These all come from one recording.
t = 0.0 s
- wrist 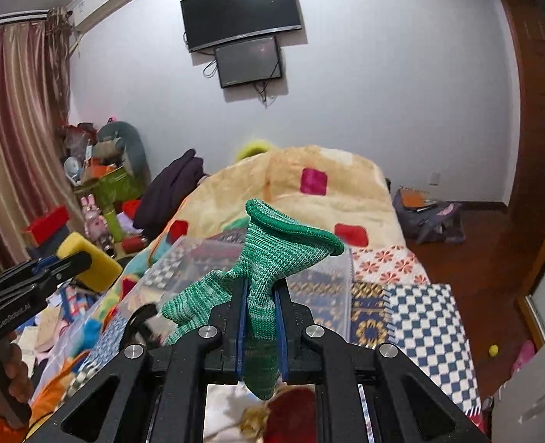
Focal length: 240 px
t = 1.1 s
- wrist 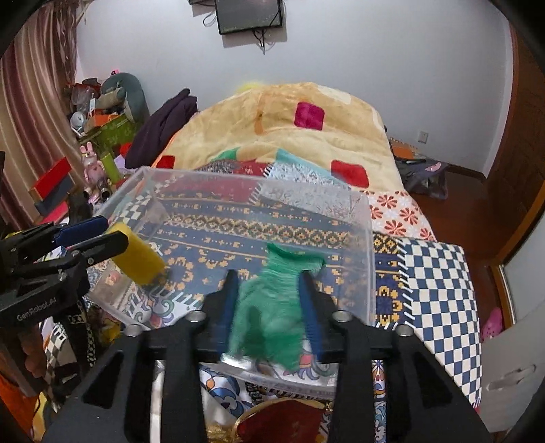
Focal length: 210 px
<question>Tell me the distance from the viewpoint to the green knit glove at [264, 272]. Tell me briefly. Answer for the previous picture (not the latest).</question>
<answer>Estimated at 10.8 cm.</answer>
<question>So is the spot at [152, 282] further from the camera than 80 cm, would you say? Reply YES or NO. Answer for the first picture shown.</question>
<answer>NO</answer>
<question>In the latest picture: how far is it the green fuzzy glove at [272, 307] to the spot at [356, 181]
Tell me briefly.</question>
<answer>35.4 cm or so.</answer>
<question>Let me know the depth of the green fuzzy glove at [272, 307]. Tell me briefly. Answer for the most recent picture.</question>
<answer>It's roughly 15.9 cm from the lens.</answer>
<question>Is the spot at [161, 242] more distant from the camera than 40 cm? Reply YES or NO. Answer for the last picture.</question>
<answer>NO</answer>
